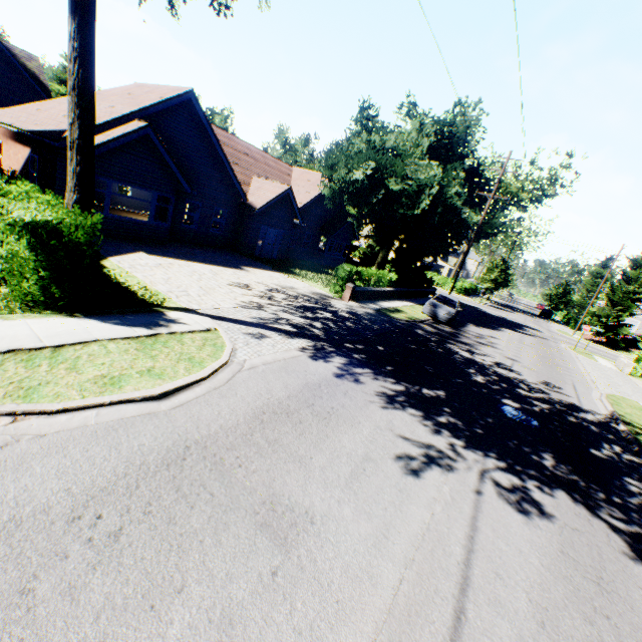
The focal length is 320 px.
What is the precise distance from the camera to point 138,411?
16.4 feet

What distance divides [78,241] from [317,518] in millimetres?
7041

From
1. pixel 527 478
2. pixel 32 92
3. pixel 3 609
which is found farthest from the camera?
pixel 32 92

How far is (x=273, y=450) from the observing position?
5.09 meters

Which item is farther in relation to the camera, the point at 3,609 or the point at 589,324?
the point at 589,324

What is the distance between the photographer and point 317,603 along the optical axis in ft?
10.6

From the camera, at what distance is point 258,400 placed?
623 cm

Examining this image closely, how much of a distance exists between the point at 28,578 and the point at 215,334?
5.86m

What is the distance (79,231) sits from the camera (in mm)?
6641

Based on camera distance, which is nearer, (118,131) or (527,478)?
(527,478)

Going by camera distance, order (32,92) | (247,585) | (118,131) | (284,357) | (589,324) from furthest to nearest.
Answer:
(589,324) > (32,92) > (118,131) > (284,357) > (247,585)

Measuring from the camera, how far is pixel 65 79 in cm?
5031

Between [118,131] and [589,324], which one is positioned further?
[589,324]

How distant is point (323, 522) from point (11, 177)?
40.0 feet

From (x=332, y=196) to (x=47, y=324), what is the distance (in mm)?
22944

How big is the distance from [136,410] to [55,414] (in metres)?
0.98

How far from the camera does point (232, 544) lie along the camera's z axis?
3527 mm

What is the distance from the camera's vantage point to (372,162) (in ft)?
70.0

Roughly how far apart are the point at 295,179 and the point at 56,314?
2635 cm

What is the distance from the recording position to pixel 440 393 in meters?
9.42

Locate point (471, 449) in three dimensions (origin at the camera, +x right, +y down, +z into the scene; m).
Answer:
(3.28, 2.80, 6.96)

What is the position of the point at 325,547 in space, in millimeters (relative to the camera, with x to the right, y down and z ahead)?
(54, 2699, 3830)

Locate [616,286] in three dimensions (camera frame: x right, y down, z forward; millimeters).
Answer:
(35605, -4171, 38688)
